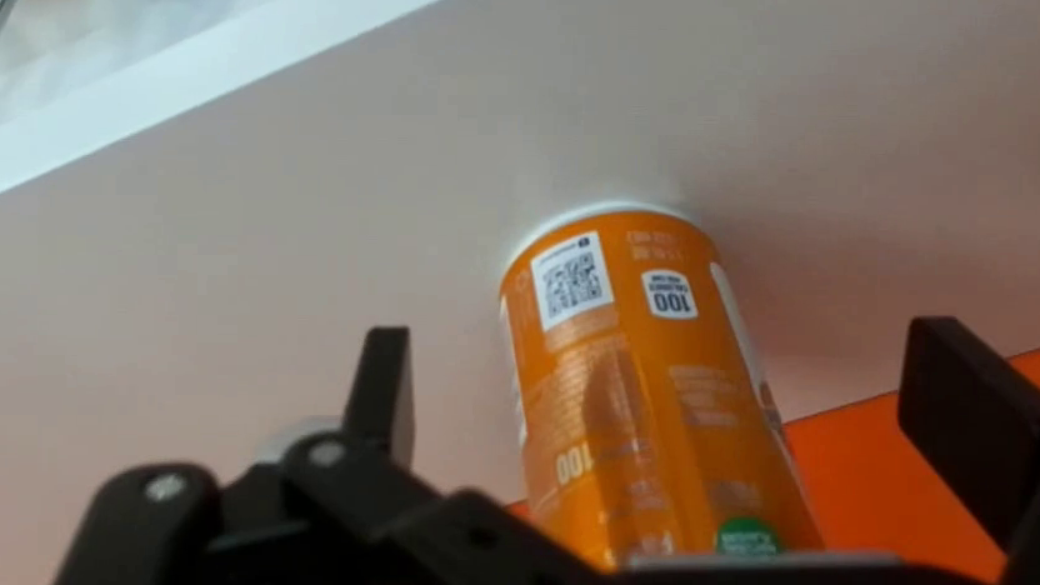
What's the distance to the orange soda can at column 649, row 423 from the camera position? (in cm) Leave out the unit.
18.1
